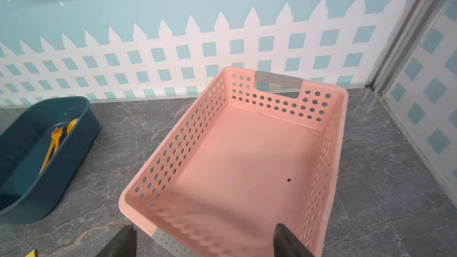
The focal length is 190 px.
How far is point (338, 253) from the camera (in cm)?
22.8
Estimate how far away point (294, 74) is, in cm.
43.9
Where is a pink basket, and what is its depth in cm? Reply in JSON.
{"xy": [203, 229], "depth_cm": 26.5}
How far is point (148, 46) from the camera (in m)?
0.431
